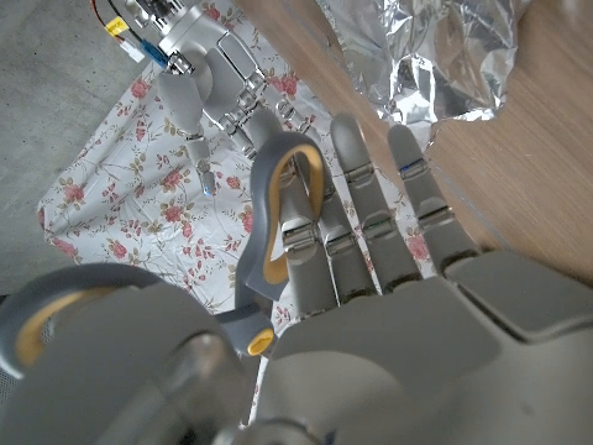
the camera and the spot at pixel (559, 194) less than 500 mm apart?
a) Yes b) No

a) Yes

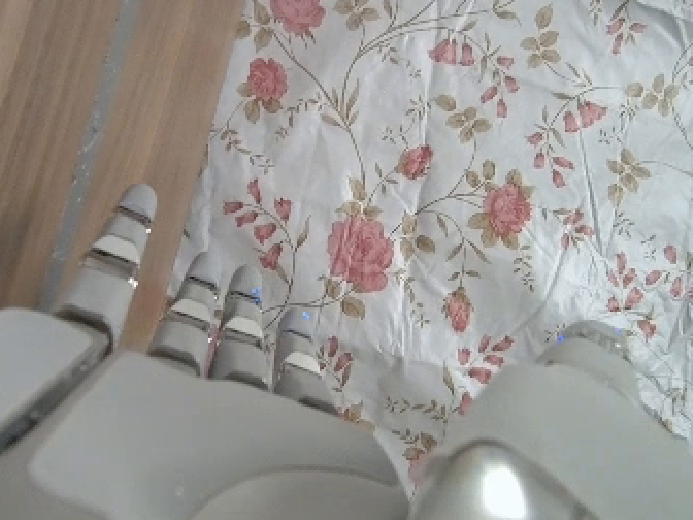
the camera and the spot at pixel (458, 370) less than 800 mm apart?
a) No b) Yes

b) Yes

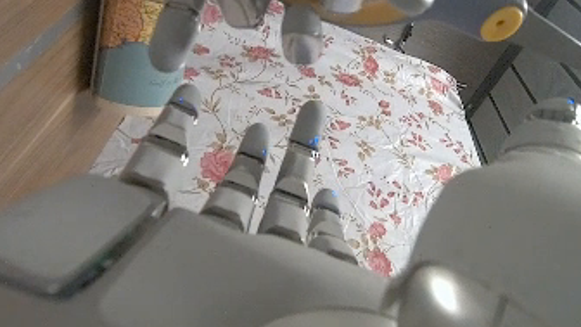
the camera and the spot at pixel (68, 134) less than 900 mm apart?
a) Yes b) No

a) Yes

